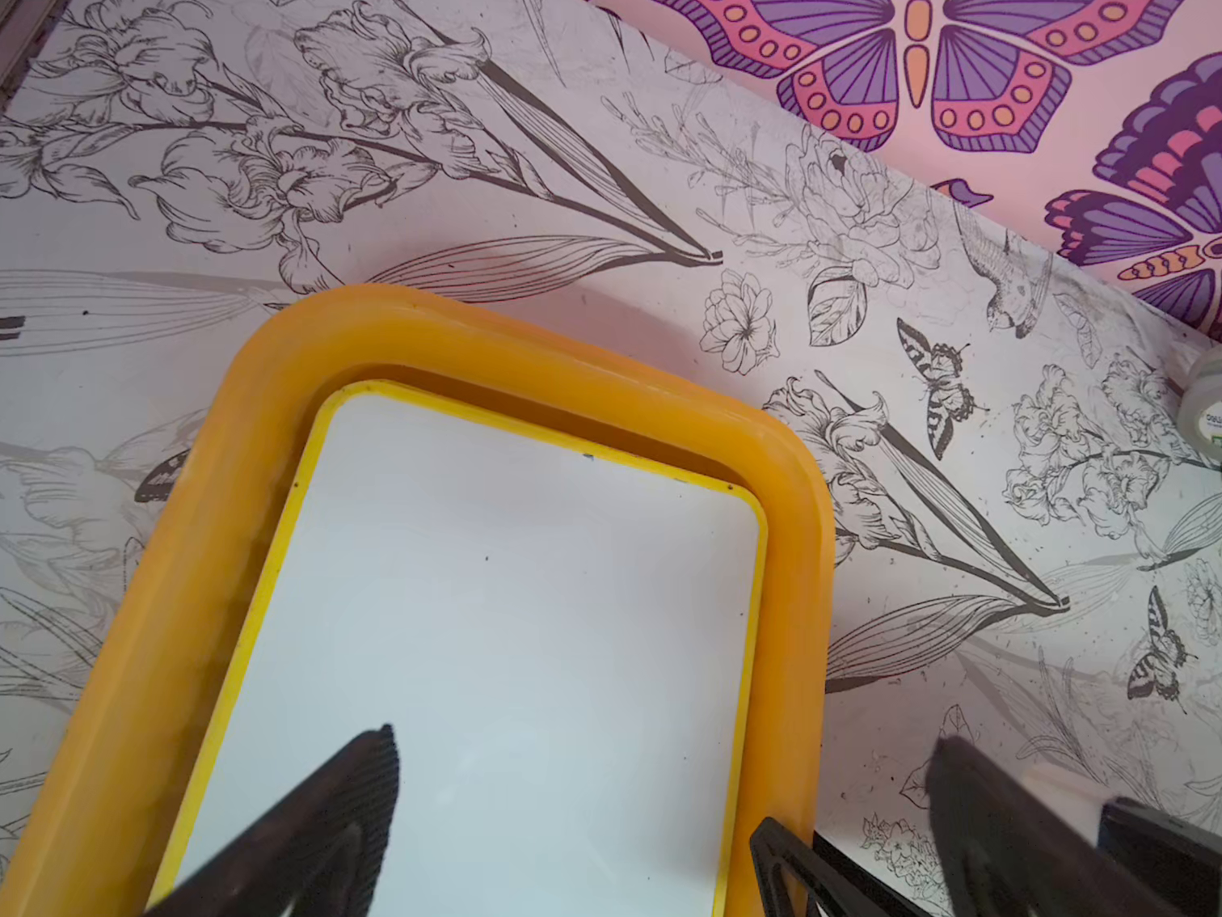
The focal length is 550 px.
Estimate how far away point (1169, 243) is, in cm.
45.5
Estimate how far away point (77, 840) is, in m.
0.161
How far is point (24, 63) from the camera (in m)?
0.240
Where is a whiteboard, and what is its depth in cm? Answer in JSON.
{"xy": [509, 580], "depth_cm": 24.0}
